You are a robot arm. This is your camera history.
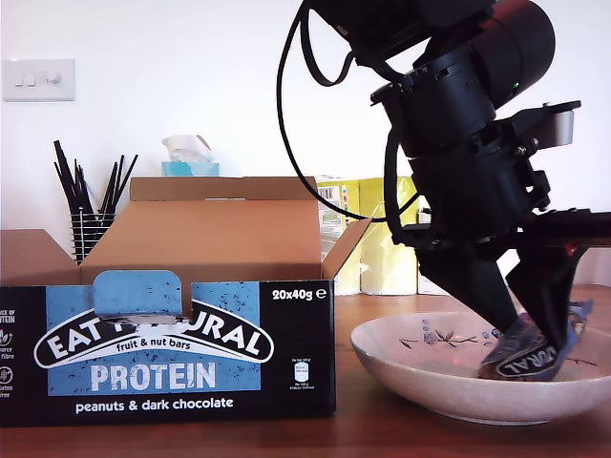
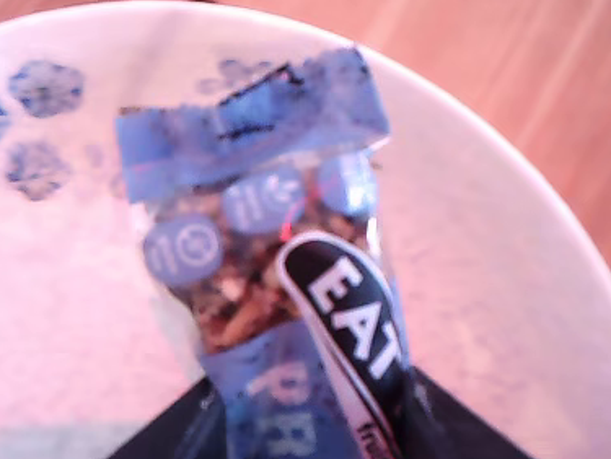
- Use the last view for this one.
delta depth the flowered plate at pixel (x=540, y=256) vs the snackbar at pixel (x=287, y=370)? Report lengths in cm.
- 2.9 centimetres
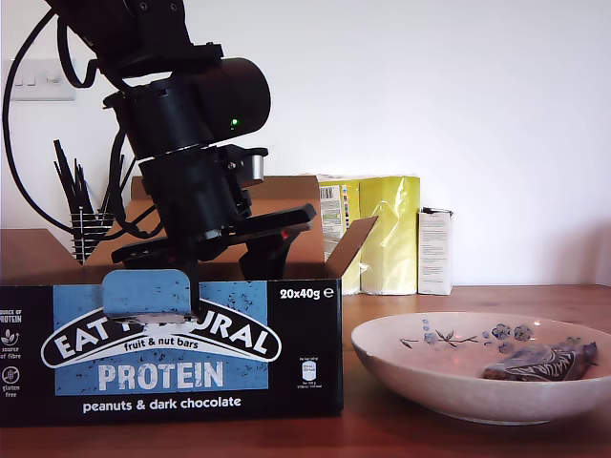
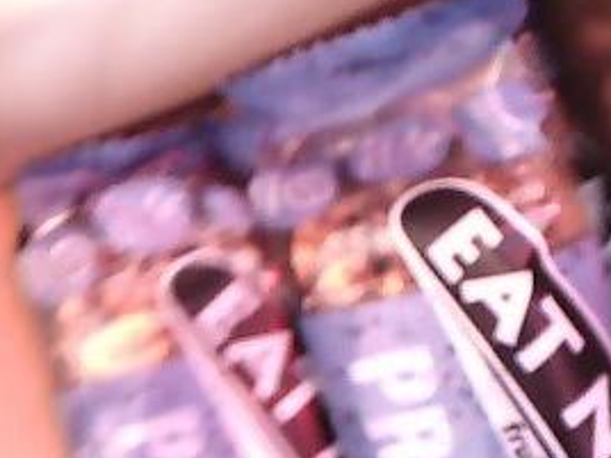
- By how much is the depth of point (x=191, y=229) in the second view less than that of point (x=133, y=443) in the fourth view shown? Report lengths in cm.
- 2.7 centimetres
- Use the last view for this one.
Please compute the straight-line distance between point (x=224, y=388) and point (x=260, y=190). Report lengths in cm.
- 2.8 centimetres
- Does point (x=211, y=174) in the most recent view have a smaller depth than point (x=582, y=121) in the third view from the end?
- Yes
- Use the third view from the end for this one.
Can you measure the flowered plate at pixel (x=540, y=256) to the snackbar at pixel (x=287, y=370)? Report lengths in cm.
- 5.9 centimetres
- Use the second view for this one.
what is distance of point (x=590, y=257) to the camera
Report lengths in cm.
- 13.8 centimetres
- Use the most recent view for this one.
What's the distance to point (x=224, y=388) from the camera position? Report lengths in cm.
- 14.2 centimetres
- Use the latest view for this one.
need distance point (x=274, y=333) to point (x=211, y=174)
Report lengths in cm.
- 2.4 centimetres
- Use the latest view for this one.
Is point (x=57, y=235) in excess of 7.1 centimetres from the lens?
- Yes
